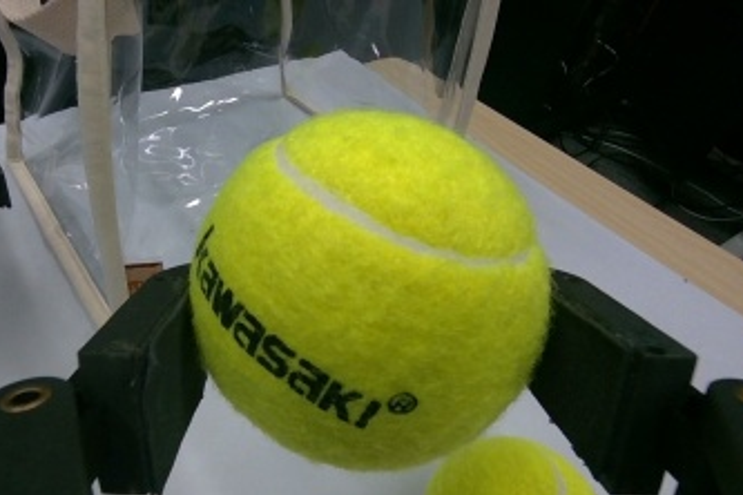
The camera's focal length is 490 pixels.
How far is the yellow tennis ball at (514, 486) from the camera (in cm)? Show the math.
Real size ≈ 5.6 cm
Opposite edges: (429, 486), (590, 486)
Apparent size = 590 − 429 = 161 px
Distance from the camera = focal length × real size / apparent size = 490 × 5.6 / 161 = 17.0 cm
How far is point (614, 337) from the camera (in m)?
0.071
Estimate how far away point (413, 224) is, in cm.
6.4
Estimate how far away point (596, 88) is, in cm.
170.4
